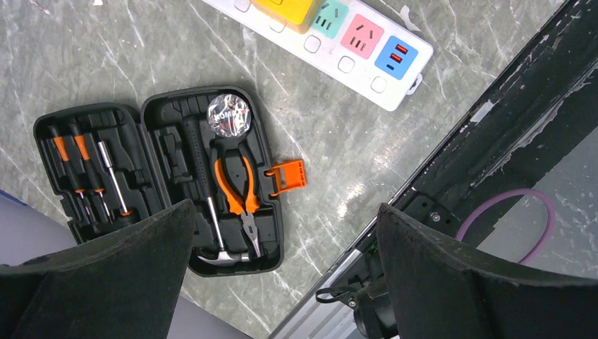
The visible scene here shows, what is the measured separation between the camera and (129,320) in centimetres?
9.0

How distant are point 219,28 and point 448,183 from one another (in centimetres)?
33.7

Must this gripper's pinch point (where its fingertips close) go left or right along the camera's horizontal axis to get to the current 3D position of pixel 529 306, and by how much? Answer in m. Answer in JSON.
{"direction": "right", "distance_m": 0.046}

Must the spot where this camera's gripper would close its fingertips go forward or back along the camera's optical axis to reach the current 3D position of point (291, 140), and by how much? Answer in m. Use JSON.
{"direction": "forward", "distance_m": 0.240}

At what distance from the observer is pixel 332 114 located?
1.227ft

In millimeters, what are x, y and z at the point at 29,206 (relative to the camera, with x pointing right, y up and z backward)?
(-412, -54, -463)

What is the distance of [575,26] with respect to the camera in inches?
12.57

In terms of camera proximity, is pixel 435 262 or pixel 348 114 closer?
pixel 435 262

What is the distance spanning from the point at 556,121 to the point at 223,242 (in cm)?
43.6

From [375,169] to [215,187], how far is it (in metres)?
0.210

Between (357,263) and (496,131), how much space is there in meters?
0.245

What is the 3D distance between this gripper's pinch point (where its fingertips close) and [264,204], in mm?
260

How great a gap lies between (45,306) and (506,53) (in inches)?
16.66

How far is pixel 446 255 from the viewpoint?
0.277 ft

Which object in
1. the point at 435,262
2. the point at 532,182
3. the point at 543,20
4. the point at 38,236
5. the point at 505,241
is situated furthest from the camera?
the point at 38,236

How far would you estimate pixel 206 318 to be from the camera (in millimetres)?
506

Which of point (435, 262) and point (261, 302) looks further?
point (261, 302)

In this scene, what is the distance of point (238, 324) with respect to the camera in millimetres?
499

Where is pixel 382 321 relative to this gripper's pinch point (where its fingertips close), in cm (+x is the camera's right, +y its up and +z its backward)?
(8.7, -12.6, -14.0)

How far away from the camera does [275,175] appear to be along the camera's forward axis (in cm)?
38.0

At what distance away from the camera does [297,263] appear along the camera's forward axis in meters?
0.449

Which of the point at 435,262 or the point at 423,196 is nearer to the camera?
the point at 435,262

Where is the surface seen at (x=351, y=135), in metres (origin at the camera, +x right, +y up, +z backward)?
(0.066, 0.045, -0.380)

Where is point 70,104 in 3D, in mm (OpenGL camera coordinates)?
(-305, 89, -402)

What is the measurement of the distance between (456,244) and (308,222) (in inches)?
13.28

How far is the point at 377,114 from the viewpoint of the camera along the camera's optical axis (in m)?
0.369

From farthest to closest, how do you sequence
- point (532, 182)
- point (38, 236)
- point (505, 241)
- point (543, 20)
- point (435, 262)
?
point (38, 236), point (505, 241), point (532, 182), point (543, 20), point (435, 262)
